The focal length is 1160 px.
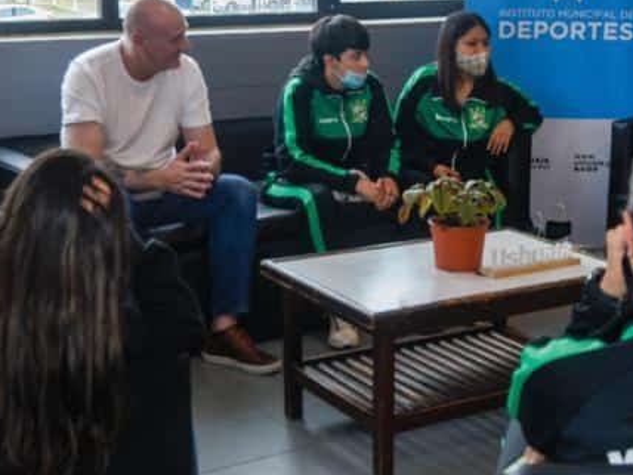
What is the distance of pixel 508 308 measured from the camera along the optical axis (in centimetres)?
319

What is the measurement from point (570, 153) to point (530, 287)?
2114 mm

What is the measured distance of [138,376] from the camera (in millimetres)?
2098

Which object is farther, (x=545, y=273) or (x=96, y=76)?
(x=96, y=76)

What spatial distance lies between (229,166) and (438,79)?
95cm

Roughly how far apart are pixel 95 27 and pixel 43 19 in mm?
221

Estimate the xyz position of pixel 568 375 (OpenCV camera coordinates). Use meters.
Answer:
(0.32, 0.17, 1.46)

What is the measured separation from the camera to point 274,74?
5.24 meters

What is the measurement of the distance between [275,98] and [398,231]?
115 cm

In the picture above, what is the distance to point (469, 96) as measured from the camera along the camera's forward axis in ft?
15.1

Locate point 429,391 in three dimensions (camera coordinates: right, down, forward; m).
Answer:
(0.33, 0.45, 3.44)

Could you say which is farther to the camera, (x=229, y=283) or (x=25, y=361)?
(x=229, y=283)

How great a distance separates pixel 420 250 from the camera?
12.0 ft

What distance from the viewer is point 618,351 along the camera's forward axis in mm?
1443

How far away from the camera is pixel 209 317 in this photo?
4.09 m

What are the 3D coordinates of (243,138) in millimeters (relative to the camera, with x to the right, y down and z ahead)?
(-305, -417, 4896)

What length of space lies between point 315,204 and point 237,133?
0.76m

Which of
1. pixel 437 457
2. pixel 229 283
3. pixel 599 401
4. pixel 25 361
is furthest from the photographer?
pixel 229 283

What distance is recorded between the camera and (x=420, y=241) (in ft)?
12.4

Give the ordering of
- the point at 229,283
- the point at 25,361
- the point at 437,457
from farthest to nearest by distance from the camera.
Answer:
the point at 229,283 > the point at 437,457 > the point at 25,361

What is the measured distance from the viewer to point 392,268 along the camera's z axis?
3465 millimetres

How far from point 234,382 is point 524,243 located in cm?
103

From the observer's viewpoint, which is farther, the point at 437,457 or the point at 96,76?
the point at 96,76
